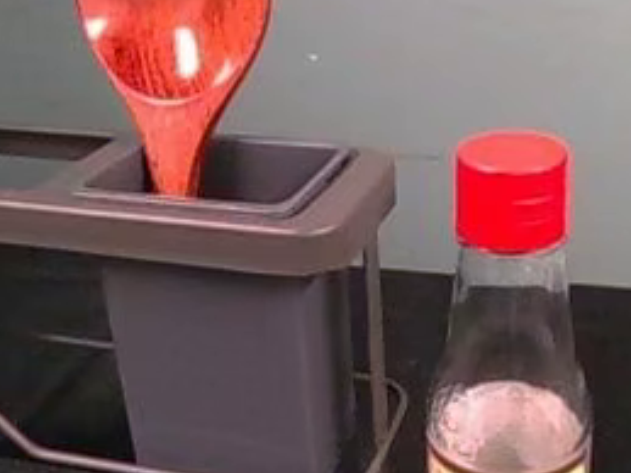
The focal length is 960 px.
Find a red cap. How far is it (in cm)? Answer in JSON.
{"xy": [512, 174], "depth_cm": 22.8}
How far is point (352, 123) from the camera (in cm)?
84.3
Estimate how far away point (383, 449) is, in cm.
27.9
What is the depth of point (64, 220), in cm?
24.1
